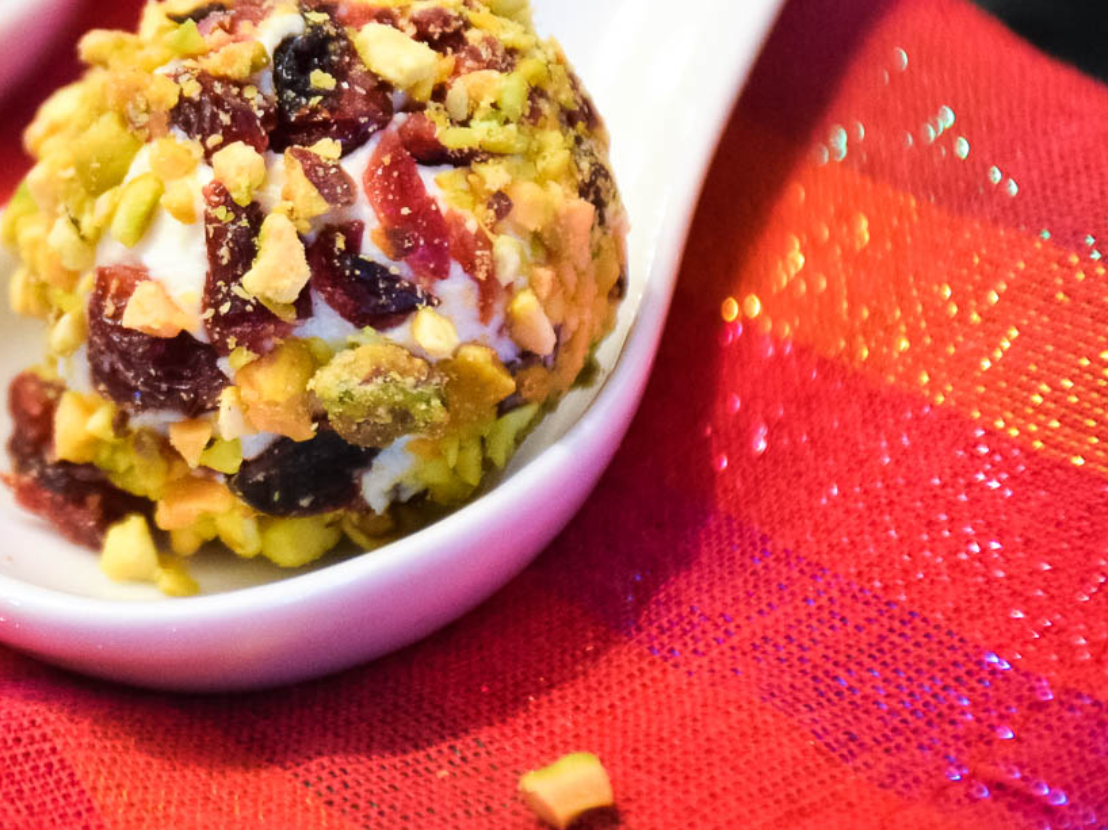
In this image, the depth of the cheese ball at (302,255) is roughly 11cm.
The spoon rim at (214,603) sits 12cm from the camera.
Measured point to point, the cheese ball at (302,255) and the cranberry piece at (53,478) are 2cm apart.
A string stretched from the spoon rim at (214,603) to the spot at pixel (925,8) would measure 6cm.
Straight-line distance, the spot at pixel (114,409) to the spot at pixel (740,427): 4cm.
The cranberry piece at (53,478) is at a depth of 13cm.
The spot at pixel (925,8) and the spot at pixel (114,409) differ in depth, and the closer of them is the spot at pixel (114,409).
The range from the camera to the spot at pixel (220,420) is 12cm.
